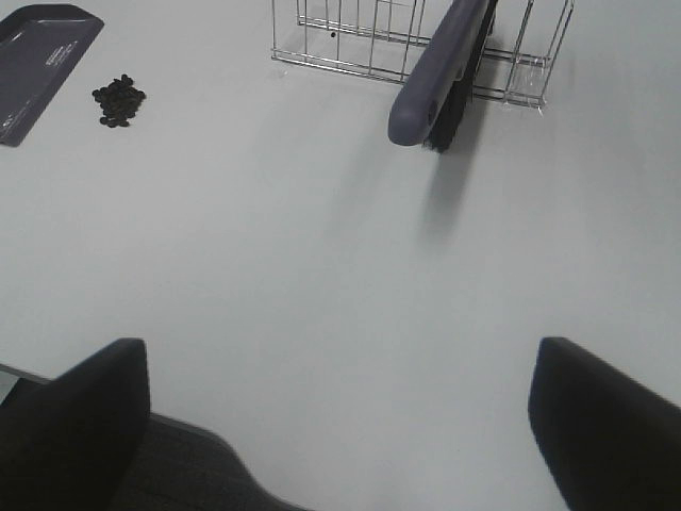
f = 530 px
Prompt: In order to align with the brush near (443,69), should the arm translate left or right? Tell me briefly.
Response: Relative to the gripper, the brush near (443,69) is on the right.

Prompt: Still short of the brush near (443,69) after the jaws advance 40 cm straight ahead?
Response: No.

